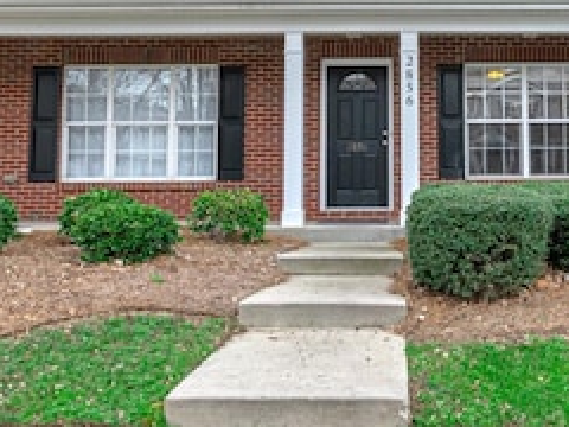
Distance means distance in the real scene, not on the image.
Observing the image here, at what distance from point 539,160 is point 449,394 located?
6.26 m

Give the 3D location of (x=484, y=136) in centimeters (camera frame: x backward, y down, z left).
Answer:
(-962, -104, -274)

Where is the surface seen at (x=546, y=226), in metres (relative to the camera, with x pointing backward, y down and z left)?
(-5.23, 0.10, -1.95)

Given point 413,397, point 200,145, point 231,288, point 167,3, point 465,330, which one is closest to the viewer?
point 413,397

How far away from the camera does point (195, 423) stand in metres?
4.06

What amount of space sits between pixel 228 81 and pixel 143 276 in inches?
164

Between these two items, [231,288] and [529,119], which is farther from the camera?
[529,119]

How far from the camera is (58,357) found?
16.2 ft

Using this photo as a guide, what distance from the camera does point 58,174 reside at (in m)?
10.5

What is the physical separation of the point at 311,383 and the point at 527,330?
1.58 metres

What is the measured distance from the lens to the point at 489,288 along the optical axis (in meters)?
5.28

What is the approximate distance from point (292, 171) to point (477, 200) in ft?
12.7

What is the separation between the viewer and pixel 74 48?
1042 centimetres

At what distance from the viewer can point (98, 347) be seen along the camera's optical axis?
16.7 feet

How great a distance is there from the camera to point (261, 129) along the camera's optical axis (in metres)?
10.0

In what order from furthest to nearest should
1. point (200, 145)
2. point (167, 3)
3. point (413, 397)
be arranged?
point (200, 145), point (167, 3), point (413, 397)

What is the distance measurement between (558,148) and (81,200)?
598cm

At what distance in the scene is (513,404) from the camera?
3.92 metres

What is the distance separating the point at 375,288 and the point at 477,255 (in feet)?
3.68

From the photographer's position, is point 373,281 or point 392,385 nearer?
point 392,385

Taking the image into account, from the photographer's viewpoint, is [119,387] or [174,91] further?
[174,91]

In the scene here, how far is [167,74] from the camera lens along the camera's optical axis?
1040cm

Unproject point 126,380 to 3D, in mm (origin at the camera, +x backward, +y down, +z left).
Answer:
(-4538, 936, 860)
